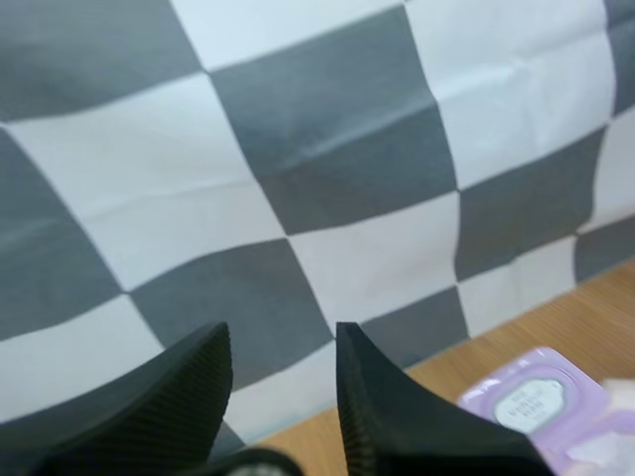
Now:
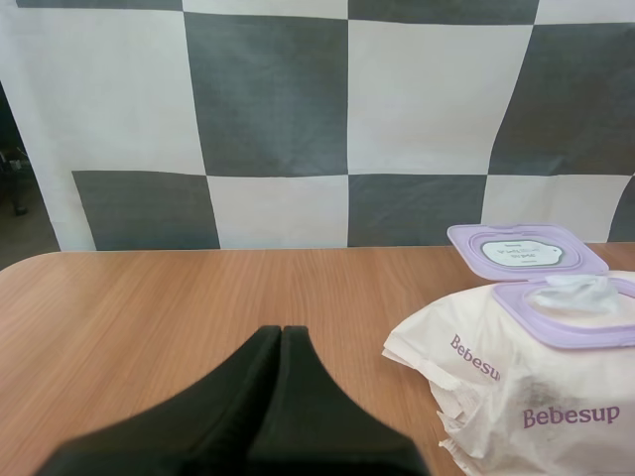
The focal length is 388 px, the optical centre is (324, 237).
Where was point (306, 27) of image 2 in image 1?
[250, 255]
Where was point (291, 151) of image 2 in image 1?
[277, 348]
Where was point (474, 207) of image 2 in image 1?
[456, 313]
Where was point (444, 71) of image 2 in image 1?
[392, 242]
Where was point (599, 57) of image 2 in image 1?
[520, 185]
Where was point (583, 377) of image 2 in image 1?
out of view
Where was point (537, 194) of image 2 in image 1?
[505, 281]
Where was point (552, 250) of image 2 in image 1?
[552, 387]
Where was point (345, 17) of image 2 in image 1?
[285, 237]
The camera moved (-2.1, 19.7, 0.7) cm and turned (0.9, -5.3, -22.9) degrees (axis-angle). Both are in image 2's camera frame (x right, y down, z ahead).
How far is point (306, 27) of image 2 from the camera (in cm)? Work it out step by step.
Match in image 1: (250, 255)
Lens distortion: small
With the camera's turn undone = (250, 255) rotated by (-0.9, 5.3, 22.9) degrees = (283, 238)
Parallax in y = 238 - 27 = 211 px
Pixels from centre = 238 - 237 = 1 px
Depth = (focal length * move down - pixels from centre * move ahead) / parallax = (388 * 19.7 - 1 * 0.7) / 211 = (7643.6 - 0.7) / 211 = 7642.9 / 211 = 36.2 cm
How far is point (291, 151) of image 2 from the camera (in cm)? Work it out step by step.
Match in image 1: (277, 348)
Lens distortion: small
With the camera's turn undone = (277, 348) rotated by (-0.9, 5.3, 22.9) degrees = (272, 333)
Parallax in y = 333 - 151 = 182 px
Pixels from centre = 333 - 237 = 96 px
Depth = (focal length * move down - pixels from centre * move ahead) / parallax = (388 * 19.7 - 96 * 0.7) / 182 = (7643.6 - 67.2) / 182 = 7576.4 / 182 = 41.6 cm
